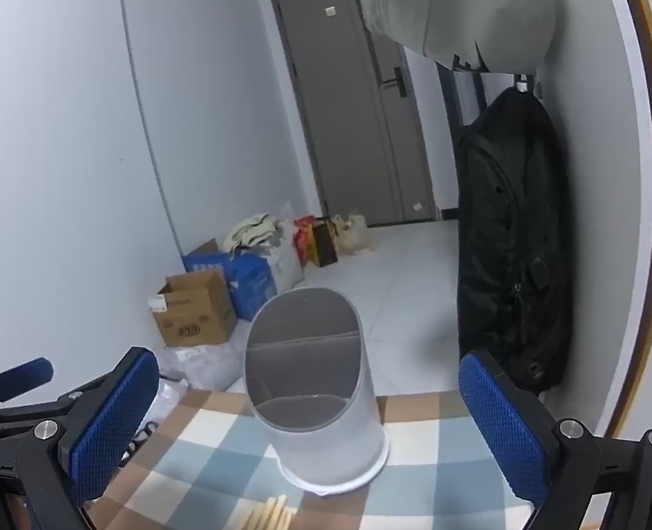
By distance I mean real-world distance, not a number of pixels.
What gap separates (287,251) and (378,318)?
0.559m

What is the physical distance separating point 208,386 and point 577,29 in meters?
1.188

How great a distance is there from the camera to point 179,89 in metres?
1.397

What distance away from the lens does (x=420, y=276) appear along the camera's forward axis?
1.657 m

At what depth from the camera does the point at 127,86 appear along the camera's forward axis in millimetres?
1114

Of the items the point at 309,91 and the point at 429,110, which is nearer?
the point at 429,110

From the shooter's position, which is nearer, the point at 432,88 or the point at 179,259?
the point at 179,259

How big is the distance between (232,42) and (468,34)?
6.437ft

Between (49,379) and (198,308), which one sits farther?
(198,308)

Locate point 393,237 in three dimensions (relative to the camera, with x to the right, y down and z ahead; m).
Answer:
(0.430, -0.169, 2.245)

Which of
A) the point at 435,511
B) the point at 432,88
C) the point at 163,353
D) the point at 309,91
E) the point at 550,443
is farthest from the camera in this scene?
the point at 309,91

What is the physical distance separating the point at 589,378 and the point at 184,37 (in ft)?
6.336

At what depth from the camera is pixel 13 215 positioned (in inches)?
28.34

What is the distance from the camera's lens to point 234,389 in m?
1.118

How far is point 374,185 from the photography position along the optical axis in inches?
95.97

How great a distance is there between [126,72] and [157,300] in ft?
2.959

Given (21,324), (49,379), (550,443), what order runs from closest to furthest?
(550,443), (49,379), (21,324)

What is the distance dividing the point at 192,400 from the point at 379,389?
0.661 metres

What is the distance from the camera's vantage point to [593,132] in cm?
25.2

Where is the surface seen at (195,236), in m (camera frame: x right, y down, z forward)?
(-0.567, -0.119, 1.486)

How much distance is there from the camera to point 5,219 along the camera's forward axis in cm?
69.7

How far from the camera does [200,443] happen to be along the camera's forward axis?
0.385 m

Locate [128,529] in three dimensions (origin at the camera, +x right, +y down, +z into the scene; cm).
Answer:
(-19.9, 27.8, 25.4)
